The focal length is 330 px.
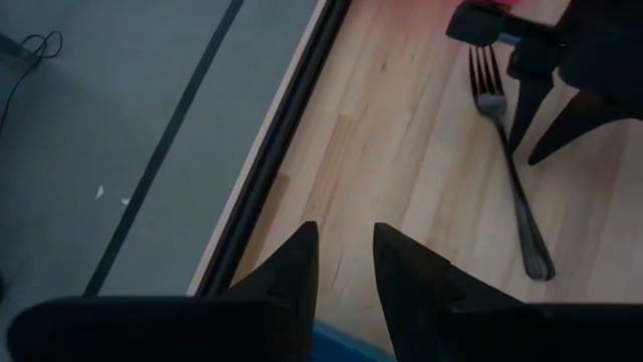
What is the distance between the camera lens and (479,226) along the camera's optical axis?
0.267 m

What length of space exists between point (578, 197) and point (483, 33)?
0.496ft

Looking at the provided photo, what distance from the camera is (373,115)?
32.1 cm

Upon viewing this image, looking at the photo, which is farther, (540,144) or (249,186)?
(249,186)

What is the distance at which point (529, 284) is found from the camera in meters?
0.246

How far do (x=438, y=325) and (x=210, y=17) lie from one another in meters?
1.867

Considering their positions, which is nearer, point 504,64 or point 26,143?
point 504,64

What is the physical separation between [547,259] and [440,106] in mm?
156

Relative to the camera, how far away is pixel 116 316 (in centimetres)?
3.5

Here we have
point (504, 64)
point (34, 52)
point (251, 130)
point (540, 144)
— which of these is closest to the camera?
point (540, 144)

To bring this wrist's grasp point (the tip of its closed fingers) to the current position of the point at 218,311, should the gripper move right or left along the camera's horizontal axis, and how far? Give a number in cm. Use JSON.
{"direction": "left", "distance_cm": 2.1}

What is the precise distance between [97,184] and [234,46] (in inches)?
35.66

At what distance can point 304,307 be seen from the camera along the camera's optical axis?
68 mm

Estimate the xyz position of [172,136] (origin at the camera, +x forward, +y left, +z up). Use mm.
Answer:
(1468, 686, 216)

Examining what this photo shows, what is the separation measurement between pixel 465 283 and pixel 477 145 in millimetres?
250

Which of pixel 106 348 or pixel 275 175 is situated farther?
pixel 275 175

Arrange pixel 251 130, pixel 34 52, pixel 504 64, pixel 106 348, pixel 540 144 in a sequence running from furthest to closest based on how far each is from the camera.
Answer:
pixel 34 52 > pixel 251 130 > pixel 504 64 > pixel 540 144 > pixel 106 348

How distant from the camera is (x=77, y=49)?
6.013 feet

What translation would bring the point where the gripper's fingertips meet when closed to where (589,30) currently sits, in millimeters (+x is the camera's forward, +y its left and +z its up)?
(53, -124, 97)

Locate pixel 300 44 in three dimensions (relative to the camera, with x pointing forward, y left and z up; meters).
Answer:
(0.354, 0.025, 0.152)

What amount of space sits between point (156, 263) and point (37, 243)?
2.231ft

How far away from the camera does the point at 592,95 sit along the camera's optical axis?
21.6cm

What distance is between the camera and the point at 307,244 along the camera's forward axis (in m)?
0.085

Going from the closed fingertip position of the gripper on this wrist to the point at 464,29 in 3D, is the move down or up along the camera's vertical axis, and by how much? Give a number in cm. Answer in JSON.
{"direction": "up", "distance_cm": 12.2}

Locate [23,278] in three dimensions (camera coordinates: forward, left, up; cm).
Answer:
(145.7, 135.7, -42.5)

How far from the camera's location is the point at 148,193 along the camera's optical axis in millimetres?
1413

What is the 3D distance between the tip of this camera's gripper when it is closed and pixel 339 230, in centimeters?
18.9
